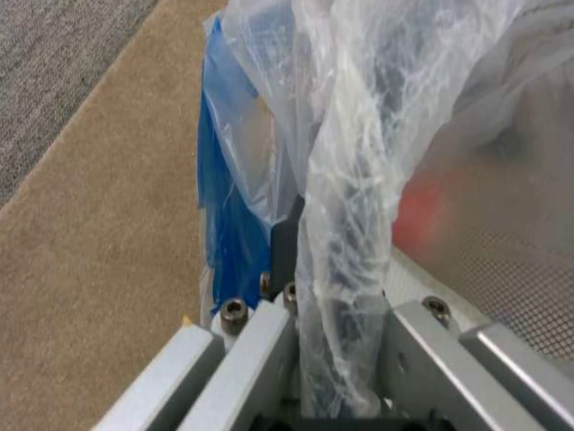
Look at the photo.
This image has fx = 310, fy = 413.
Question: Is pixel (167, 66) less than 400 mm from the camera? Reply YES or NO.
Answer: NO

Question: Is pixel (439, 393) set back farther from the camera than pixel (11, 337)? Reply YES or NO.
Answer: NO

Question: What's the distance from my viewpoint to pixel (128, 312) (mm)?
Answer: 401 mm

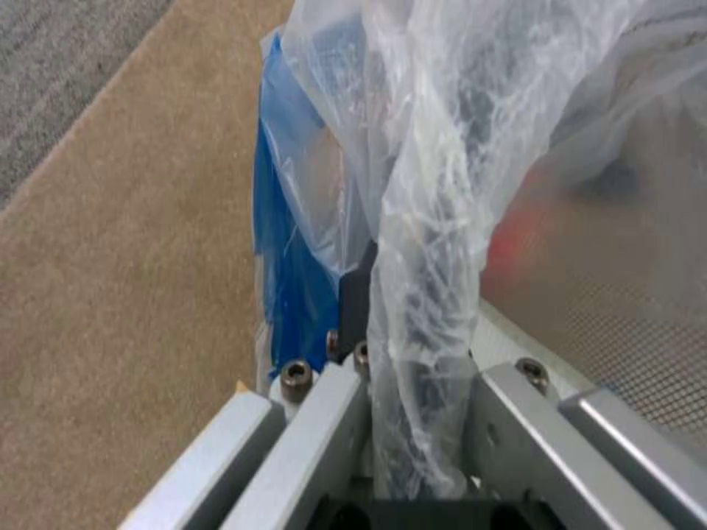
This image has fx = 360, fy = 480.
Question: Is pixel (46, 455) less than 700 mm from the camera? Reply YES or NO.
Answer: YES

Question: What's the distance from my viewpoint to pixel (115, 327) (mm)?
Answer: 376 mm

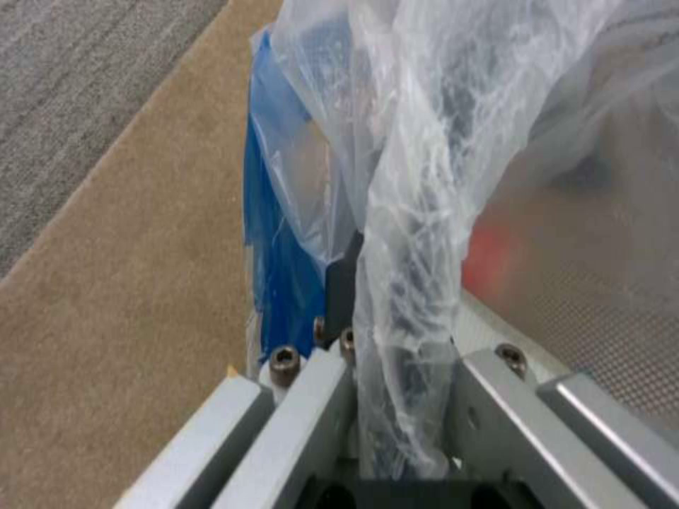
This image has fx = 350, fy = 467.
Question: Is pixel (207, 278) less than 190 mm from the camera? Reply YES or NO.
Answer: NO

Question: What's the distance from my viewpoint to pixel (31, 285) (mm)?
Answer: 396 mm

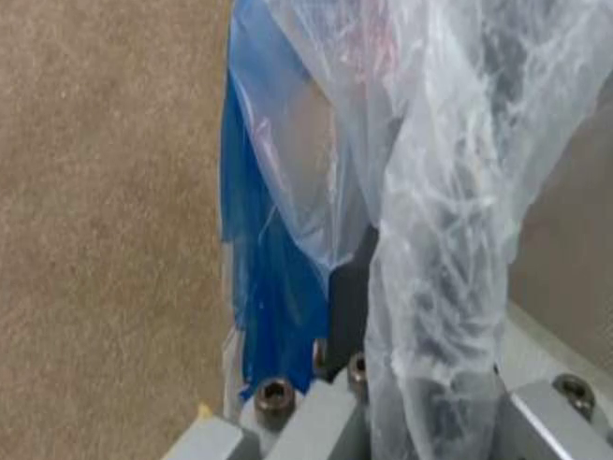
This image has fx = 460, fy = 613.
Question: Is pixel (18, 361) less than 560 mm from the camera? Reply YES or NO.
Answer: YES

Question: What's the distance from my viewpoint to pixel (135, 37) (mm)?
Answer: 487 mm

